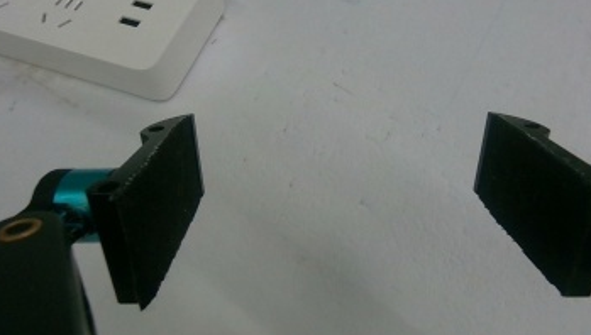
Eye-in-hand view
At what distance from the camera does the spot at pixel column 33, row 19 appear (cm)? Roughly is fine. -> 21 centimeters.
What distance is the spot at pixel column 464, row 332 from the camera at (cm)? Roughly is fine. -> Maybe 16 centimeters.
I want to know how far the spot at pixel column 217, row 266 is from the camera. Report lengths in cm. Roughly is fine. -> I'd say 18 centimeters.
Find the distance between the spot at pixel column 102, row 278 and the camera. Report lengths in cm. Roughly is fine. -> It's roughly 18 centimeters from the lens.
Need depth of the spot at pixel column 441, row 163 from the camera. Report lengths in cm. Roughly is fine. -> Around 20 centimeters.
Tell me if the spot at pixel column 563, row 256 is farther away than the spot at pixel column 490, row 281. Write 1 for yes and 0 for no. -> 0
